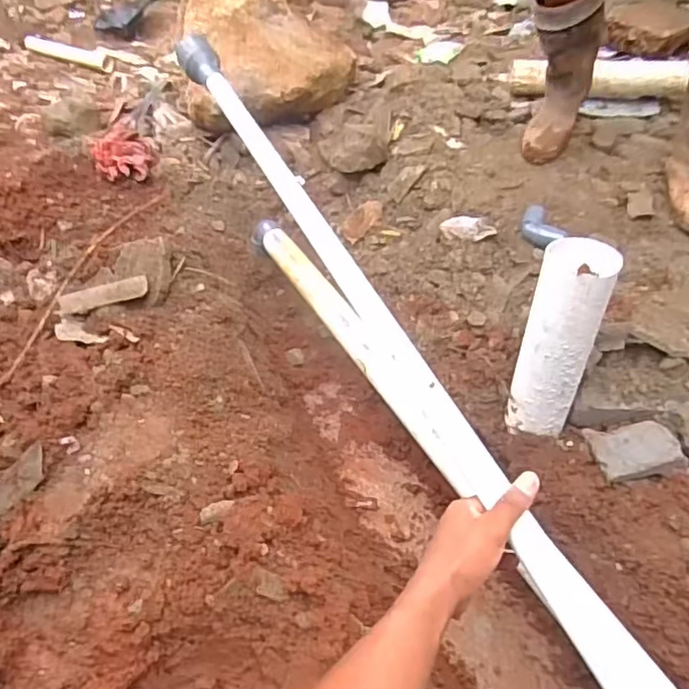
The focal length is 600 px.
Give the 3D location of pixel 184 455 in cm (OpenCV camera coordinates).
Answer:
(-22.9, 15.8, 83.2)

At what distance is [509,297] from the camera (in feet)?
3.527

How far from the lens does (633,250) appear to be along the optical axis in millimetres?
1139

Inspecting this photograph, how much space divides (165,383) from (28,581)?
33.9 cm

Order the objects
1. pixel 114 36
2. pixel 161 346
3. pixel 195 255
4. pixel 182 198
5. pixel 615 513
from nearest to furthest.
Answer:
pixel 615 513 → pixel 161 346 → pixel 195 255 → pixel 182 198 → pixel 114 36

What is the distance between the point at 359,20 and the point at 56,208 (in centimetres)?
129.5

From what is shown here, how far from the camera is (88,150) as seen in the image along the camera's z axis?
150.2 centimetres

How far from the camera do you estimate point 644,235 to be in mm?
1152

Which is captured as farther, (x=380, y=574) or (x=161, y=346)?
(x=161, y=346)

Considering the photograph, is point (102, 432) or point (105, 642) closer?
point (105, 642)

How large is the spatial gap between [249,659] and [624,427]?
645 mm

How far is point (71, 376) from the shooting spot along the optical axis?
0.966 meters

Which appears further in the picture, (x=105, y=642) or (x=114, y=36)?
(x=114, y=36)

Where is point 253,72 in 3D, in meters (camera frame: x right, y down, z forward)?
(-0.237, -0.701, 1.550)

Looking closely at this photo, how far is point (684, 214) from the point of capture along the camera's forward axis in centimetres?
113.5

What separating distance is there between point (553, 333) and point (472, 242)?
42.7 cm

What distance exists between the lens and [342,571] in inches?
30.02

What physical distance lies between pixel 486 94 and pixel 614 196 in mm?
619

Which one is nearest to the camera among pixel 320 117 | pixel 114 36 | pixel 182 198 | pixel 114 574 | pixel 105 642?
pixel 105 642

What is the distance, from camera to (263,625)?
67.5 cm

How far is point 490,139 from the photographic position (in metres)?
1.450

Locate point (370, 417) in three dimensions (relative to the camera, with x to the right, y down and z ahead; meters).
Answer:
(0.050, 0.149, 1.221)

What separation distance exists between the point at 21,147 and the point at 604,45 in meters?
1.676
